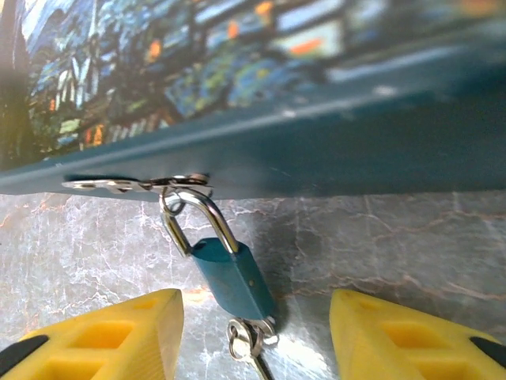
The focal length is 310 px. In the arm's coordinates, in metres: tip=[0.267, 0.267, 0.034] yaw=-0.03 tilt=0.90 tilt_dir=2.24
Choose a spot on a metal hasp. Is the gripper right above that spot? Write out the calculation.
Metal hasp: pixel (135, 184)
Where the gripper would land: (269, 301)
Error right in the image ≈ -0.006 m
Error up in the image ≈ 0.032 m
Image right, in the arm's axes = (cos(yaw), sin(yaw)) = (cos(-0.03), sin(-0.03)) = (1.000, -0.030)
Image up, in the arm's axes = (-sin(yaw), cos(yaw)) = (0.030, 1.000)
Move = error right * image right + error up * image up = -0.006 * (1.000, -0.030) + 0.032 * (0.030, 1.000) = (-0.005, 0.032) m
Goal = tip + move = (0.267, 0.267) + (-0.005, 0.032) = (0.262, 0.299) m
Distance to move = sqrt((-0.005)^2 + 0.032^2) = 0.032 m
Lined up (within 0.02 m)? 0.032 >= 0.02, so no
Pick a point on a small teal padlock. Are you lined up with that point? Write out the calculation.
Small teal padlock: pixel (233, 280)
Where the gripper would land: (269, 301)
Error right in the image ≈ -0.006 m
Error up in the image ≈ 0.007 m
Image right, in the arm's axes = (cos(yaw), sin(yaw)) = (cos(-0.03), sin(-0.03)) = (1.000, -0.030)
Image up, in the arm's axes = (-sin(yaw), cos(yaw)) = (0.030, 1.000)
Move = error right * image right + error up * image up = -0.006 * (1.000, -0.030) + 0.007 * (0.030, 1.000) = (-0.006, 0.007) m
Goal = tip + move = (0.267, 0.267) + (-0.006, 0.007) = (0.261, 0.274) m
Distance to move = sqrt((-0.006)^2 + 0.007^2) = 0.009 m
Lined up (within 0.02 m)? 0.009 < 0.02, so yes
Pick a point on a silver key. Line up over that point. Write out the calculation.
Silver key: pixel (251, 348)
Where the gripper would land: (269, 301)
Error right in the image ≈ -0.016 m
Error up in the image ≈ -0.020 m
Image right, in the arm's axes = (cos(yaw), sin(yaw)) = (cos(-0.03), sin(-0.03)) = (1.000, -0.030)
Image up, in the arm's axes = (-sin(yaw), cos(yaw)) = (0.030, 1.000)
Move = error right * image right + error up * image up = -0.016 * (1.000, -0.030) + (-0.020) * (0.030, 1.000) = (-0.017, -0.020) m
Goal = tip + move = (0.267, 0.267) + (-0.017, -0.020) = (0.250, 0.247) m
Distance to move = sqrt((-0.017)^2 + (-0.020)^2) = 0.026 m
Lined up already (within 0.02 m)? 0.026 >= 0.02, so no
